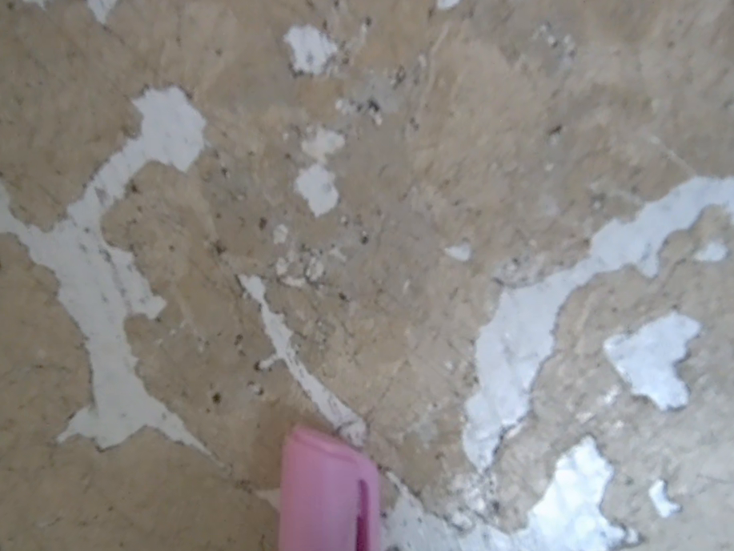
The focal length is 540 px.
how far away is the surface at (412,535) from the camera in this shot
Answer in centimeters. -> 9.5 centimeters
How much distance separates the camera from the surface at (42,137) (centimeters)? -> 9.1 centimeters
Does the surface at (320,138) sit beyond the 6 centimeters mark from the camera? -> yes
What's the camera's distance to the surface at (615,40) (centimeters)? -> 9.8 centimeters
